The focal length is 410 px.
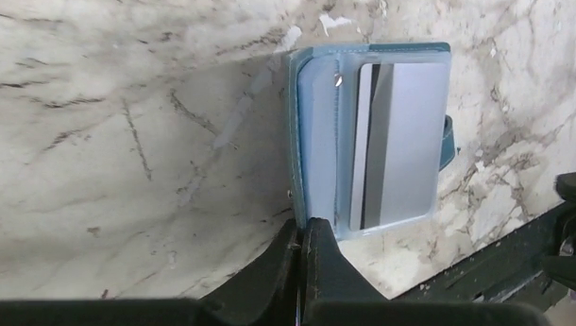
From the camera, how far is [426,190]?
0.220 meters

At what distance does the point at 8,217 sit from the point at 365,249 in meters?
0.172

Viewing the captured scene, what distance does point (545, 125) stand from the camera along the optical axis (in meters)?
0.312

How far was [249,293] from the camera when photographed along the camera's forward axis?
80 mm

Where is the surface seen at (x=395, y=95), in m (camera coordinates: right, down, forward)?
(0.051, -0.032, 0.192)

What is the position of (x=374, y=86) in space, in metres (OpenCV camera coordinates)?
(0.039, -0.035, 0.184)

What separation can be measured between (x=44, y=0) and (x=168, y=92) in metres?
0.046

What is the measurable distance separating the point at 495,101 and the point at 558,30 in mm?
84

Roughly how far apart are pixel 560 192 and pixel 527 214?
189mm

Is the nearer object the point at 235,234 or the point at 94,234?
the point at 94,234

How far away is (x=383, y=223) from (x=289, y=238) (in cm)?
10.4

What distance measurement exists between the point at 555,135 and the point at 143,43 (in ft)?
1.082

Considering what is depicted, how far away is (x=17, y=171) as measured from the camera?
141 mm

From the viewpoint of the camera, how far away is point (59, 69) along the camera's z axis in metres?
0.139

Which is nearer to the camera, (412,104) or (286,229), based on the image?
(286,229)

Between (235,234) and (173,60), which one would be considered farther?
(235,234)

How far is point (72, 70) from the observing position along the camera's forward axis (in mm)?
141

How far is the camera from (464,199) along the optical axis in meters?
0.280

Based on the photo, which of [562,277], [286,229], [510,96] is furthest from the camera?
[510,96]

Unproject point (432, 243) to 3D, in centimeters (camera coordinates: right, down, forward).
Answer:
(10.0, 5.6, 27.3)

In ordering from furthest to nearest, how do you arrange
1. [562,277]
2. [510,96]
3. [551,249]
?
[551,249] > [510,96] > [562,277]

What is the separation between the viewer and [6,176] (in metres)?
0.139

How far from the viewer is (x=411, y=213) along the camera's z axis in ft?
0.716
